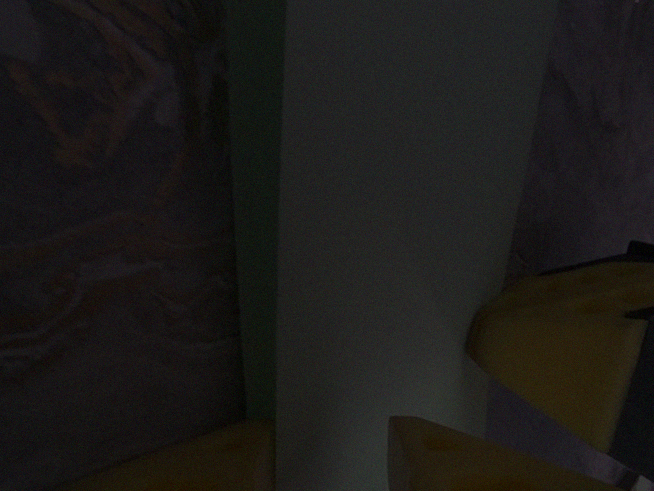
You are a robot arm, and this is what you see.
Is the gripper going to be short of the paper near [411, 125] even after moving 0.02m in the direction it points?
yes

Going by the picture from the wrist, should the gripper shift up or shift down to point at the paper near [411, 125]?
up

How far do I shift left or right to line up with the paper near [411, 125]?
right 0.016m

